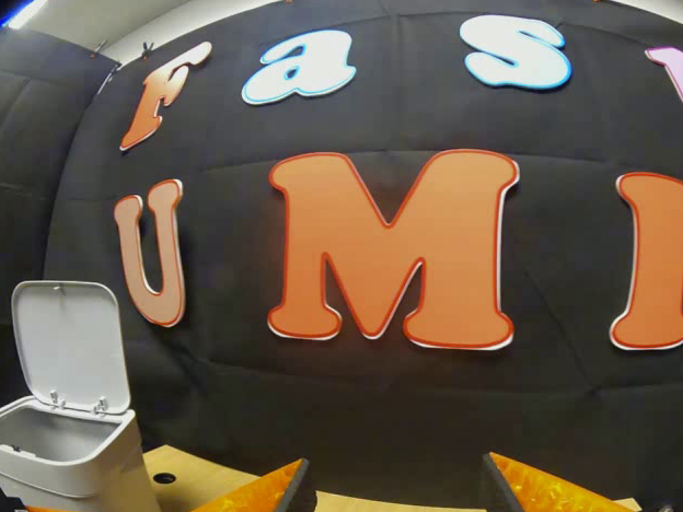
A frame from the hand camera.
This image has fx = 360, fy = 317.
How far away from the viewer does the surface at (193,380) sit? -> 24 inches
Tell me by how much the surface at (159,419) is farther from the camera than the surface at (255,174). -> 4 inches
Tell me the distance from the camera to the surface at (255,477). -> 22 inches
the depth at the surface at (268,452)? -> 22 inches
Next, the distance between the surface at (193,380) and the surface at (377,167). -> 21 inches
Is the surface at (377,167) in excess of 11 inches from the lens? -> yes
